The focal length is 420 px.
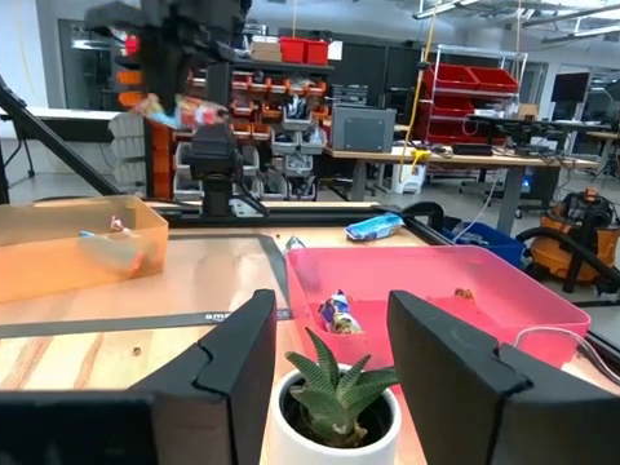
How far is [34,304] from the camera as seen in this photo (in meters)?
0.449

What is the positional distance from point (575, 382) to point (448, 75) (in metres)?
5.046

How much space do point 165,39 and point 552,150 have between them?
3443mm

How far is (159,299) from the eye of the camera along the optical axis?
1.595 ft

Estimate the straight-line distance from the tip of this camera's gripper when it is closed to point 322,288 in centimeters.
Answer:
40.2

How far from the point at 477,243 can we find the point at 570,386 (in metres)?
3.081

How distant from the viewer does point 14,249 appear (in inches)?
16.98

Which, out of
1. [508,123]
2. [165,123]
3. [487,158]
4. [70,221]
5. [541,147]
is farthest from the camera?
[508,123]

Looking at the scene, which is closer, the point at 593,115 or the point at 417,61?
the point at 417,61

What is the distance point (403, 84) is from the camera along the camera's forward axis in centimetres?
465.1

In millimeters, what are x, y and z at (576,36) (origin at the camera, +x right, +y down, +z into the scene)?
(3117, -2292, 4995)

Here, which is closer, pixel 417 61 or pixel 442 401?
pixel 442 401

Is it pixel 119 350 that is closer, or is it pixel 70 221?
pixel 119 350

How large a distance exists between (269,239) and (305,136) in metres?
1.733

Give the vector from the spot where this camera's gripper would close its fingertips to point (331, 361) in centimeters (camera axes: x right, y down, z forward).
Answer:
(0.7, 5.8, 14.2)

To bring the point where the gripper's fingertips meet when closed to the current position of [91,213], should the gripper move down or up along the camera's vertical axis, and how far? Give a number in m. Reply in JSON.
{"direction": "up", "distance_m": 0.047}

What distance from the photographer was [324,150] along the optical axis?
93.82 inches

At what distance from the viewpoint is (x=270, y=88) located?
224.3 centimetres

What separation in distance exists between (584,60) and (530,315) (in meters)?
6.034

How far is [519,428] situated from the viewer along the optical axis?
56mm

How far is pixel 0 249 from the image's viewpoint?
16.69 inches

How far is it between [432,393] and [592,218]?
3004 mm

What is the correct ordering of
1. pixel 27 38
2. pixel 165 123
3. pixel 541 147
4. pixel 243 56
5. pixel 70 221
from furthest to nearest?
pixel 27 38 → pixel 541 147 → pixel 243 56 → pixel 70 221 → pixel 165 123

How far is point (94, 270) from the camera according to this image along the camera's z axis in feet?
1.619

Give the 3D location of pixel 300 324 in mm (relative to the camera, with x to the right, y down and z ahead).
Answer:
(-10, 95, 428)

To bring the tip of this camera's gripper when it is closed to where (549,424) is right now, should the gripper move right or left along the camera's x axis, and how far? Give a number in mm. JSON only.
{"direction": "right", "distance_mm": 23}

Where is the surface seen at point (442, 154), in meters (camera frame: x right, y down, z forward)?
(0.816, -0.484, 2.623)
